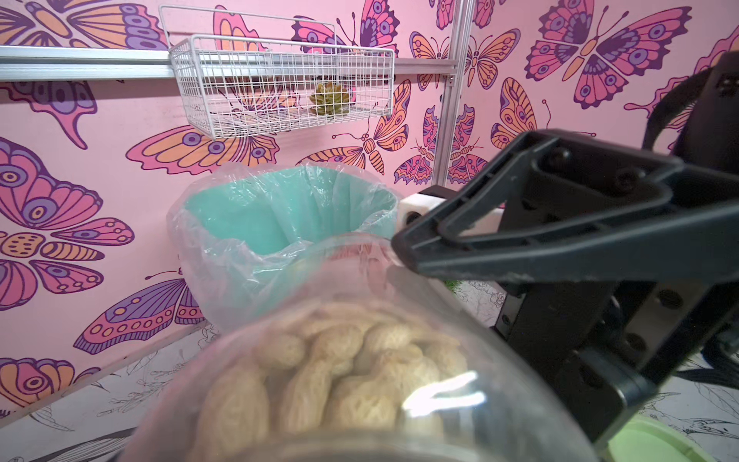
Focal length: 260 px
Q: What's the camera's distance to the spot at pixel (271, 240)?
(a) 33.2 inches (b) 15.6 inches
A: b
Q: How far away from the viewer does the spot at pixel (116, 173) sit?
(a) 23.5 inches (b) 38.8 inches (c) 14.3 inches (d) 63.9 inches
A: c
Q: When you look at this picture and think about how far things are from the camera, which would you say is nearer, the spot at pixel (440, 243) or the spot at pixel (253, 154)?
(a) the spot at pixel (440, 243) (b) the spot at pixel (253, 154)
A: a
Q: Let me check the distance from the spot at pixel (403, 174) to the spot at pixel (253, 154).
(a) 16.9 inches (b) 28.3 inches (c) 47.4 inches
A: a
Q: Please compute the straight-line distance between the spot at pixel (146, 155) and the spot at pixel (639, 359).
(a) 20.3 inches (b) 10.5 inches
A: a
